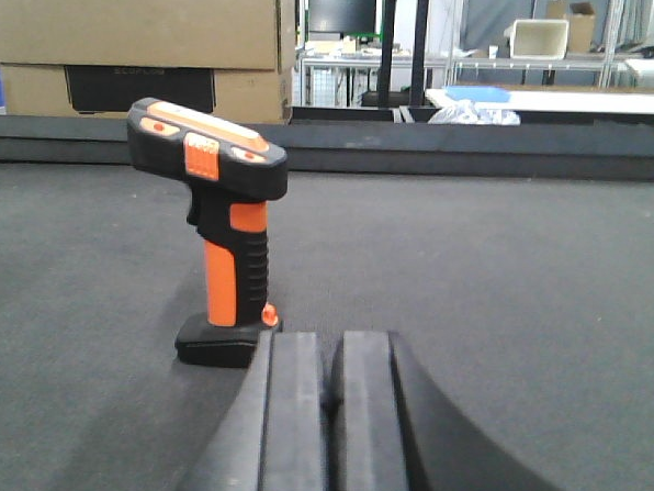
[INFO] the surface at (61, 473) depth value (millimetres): 311
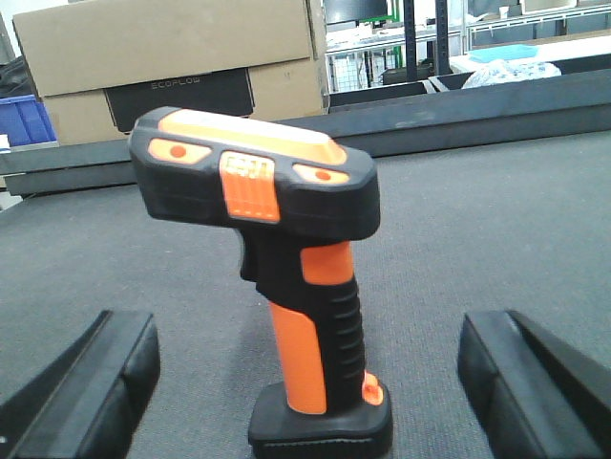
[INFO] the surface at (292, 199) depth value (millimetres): 189
